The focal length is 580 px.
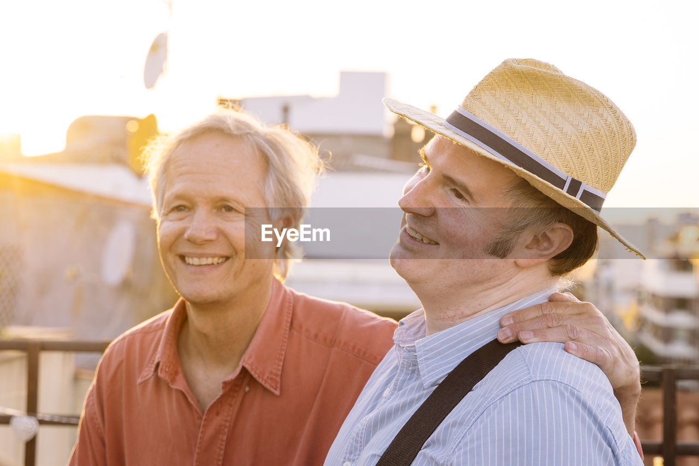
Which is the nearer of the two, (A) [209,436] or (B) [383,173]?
(A) [209,436]

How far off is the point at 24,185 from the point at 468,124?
315 inches

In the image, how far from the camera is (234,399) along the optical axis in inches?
81.3

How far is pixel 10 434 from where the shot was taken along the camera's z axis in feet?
14.4

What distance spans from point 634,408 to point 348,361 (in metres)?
1.04

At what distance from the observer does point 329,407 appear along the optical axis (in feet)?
6.79

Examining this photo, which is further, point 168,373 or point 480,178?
point 168,373

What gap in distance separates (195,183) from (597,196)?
4.61ft

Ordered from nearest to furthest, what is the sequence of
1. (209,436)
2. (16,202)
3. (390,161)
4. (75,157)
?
1. (209,436)
2. (16,202)
3. (75,157)
4. (390,161)

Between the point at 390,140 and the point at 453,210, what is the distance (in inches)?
1021

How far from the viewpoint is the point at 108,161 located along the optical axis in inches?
458

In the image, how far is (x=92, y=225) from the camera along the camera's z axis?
976 cm

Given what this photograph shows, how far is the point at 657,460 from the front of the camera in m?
2.57

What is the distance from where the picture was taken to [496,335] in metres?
1.32

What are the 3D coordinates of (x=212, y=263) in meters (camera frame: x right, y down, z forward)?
(-0.51, 0.11, 2.16)

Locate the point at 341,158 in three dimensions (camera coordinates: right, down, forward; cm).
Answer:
(-29, -254, 1986)

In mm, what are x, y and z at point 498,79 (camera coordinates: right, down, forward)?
(367, -377, 1427)

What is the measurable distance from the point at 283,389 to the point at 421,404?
0.93m

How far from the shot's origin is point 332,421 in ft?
6.72

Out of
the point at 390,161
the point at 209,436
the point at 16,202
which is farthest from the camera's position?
the point at 390,161

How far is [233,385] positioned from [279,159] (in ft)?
2.91

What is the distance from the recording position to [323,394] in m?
2.08

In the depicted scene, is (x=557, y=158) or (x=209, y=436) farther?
(x=209, y=436)
